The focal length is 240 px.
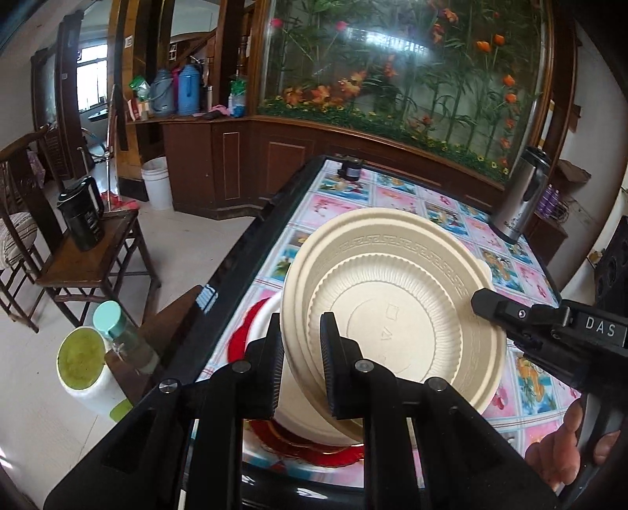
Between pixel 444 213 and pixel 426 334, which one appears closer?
pixel 426 334

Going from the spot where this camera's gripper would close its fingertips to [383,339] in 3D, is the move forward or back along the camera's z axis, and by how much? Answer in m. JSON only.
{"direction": "forward", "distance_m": 0.026}

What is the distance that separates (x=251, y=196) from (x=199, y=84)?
2.915 feet

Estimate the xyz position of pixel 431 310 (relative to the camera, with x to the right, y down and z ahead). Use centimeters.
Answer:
(10.3, 4.2, 17.0)

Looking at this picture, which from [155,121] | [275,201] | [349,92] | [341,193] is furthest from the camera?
[155,121]

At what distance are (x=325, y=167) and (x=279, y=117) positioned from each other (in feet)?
2.74

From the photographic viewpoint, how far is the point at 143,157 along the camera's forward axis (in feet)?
5.11

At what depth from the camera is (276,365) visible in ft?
0.28

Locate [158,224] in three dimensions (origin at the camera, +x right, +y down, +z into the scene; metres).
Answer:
(-1.051, -0.238, 1.547)

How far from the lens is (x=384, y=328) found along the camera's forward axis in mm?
162

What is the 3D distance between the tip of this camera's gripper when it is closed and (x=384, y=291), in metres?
0.08

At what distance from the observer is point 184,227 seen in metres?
1.55

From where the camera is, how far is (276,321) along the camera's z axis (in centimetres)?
11.3

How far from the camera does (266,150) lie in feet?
4.60

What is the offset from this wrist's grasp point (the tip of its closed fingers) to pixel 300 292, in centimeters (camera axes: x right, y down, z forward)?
(0.0, -1.7, -0.7)

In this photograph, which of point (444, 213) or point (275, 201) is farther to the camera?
point (444, 213)

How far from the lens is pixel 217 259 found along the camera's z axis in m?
1.37

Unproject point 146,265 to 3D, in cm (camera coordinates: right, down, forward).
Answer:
(-77.8, 4.2, 103.2)

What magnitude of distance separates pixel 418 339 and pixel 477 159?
5.108 ft

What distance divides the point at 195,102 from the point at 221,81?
8.95 inches

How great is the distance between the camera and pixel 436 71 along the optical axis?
896 millimetres

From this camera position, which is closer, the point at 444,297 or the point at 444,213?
the point at 444,297

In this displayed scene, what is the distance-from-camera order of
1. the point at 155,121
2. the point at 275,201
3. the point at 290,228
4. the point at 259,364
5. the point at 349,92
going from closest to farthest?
the point at 259,364
the point at 290,228
the point at 275,201
the point at 349,92
the point at 155,121

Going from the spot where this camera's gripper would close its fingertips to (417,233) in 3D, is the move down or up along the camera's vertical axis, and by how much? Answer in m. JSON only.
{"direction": "up", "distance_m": 0.053}

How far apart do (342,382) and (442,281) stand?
0.14 metres

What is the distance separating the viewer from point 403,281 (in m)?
0.18

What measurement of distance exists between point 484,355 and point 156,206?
2.08 metres
